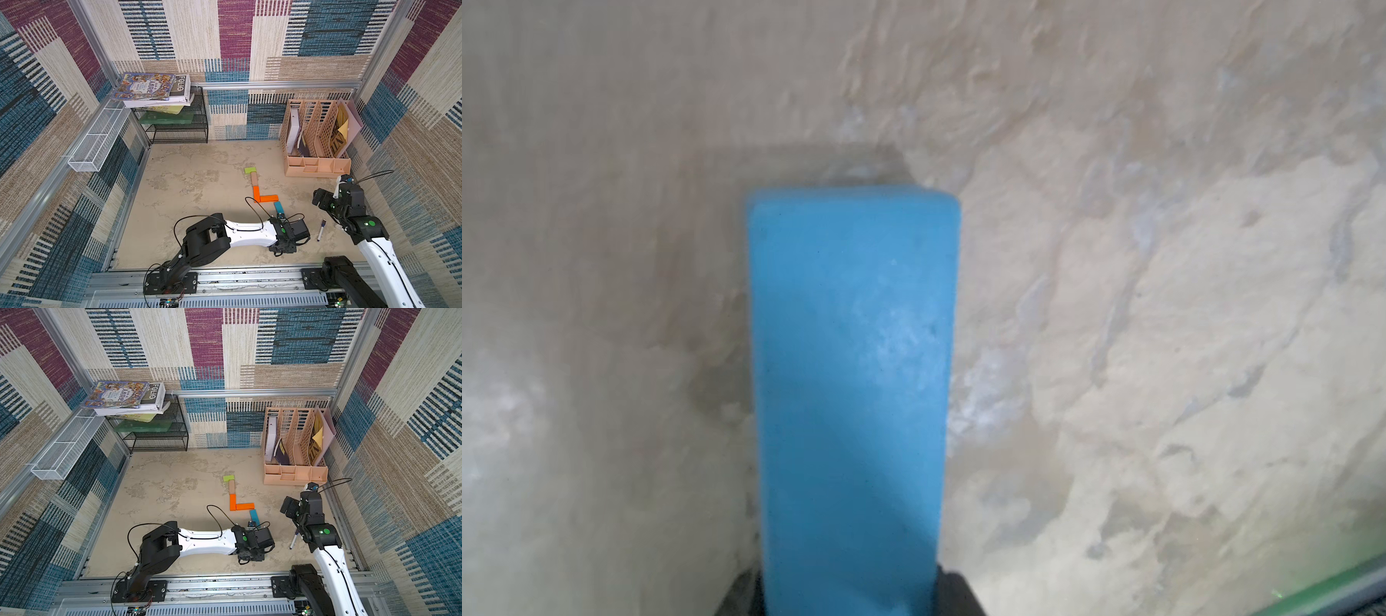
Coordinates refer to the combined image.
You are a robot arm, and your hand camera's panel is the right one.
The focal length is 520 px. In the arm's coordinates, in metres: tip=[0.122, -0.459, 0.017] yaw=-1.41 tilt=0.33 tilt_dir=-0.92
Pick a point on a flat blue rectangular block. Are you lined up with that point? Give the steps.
Flat blue rectangular block: at (852, 379)
Going straight down, the gripper lands at: (862, 600)
Offset right in the picture ~ -0.005 m
Offset up in the picture ~ 0.046 m
Picture right, in the arm's axes = (cos(yaw), sin(yaw)) = (cos(-1.41), sin(-1.41)) = (0.160, -0.987)
Picture up, in the arm's axes = (-sin(yaw), cos(yaw)) = (0.987, 0.160)
Move = offset right * picture right + offset up * picture up = -0.005 * (0.160, -0.987) + 0.046 * (0.987, 0.160) = (0.045, 0.012) m
Target = tip + move = (0.122, -0.459) + (0.045, 0.012) = (0.167, -0.447) m
Length of the move = sqrt(0.045**2 + 0.012**2) = 0.047 m
Lined up (within 0.02 m)? 0.047 >= 0.02, so no
